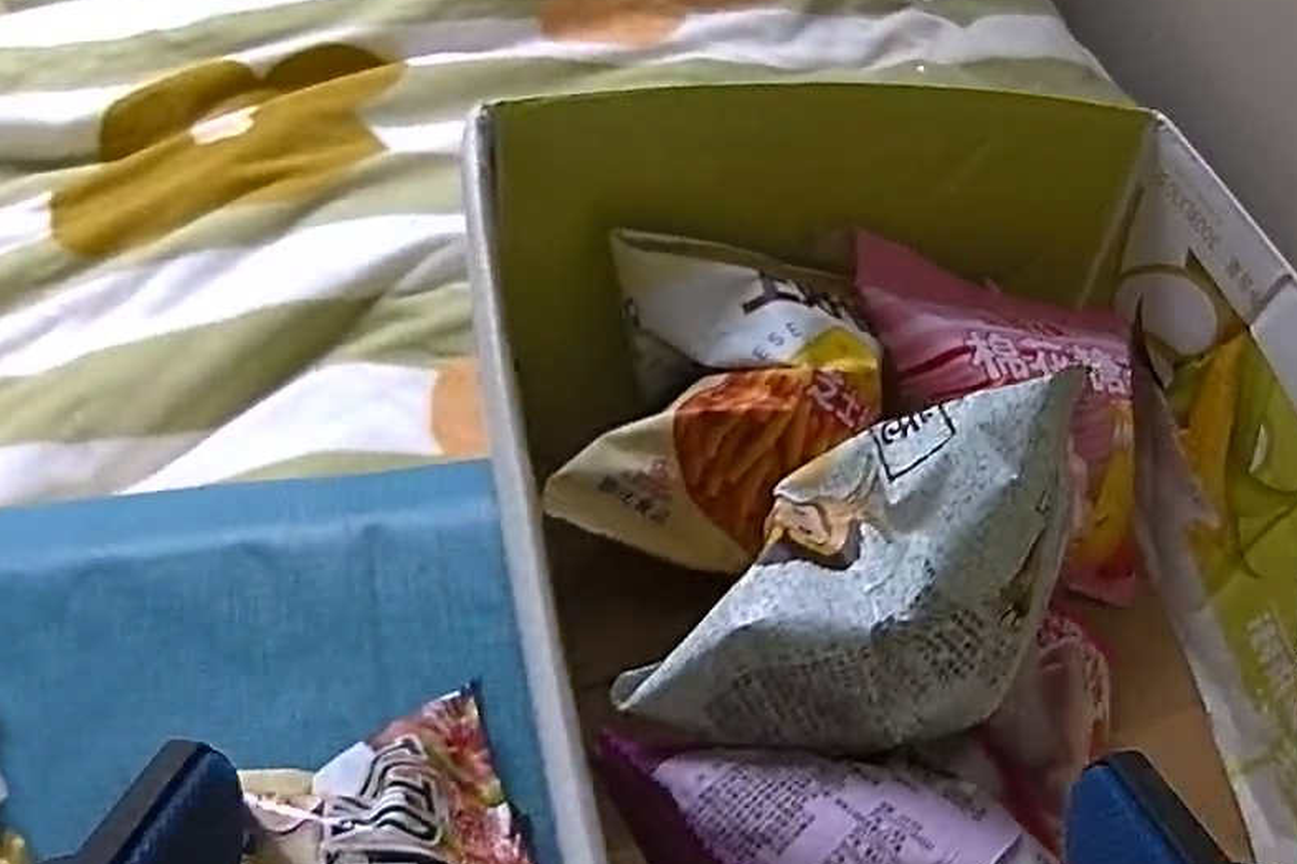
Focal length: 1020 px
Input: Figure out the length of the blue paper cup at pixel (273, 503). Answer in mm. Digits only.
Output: Blue paper cup not visible
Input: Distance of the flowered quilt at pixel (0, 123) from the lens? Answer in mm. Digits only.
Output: 646
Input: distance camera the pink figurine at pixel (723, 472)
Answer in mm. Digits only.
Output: Can't see any pink figurine
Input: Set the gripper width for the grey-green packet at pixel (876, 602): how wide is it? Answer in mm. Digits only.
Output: 69
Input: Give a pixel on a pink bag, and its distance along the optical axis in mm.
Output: (992, 337), 303 mm
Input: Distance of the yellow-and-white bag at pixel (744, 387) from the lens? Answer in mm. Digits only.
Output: 276
